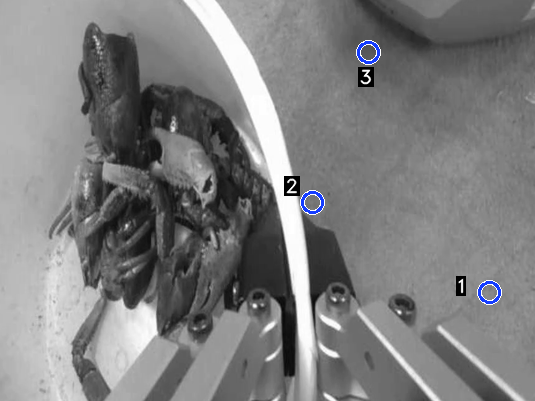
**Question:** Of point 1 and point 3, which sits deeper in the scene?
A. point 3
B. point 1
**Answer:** A

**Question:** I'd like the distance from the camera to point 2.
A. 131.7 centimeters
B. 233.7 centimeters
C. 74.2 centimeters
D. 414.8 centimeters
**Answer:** C

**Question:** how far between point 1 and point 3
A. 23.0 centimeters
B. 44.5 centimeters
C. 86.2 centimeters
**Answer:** B

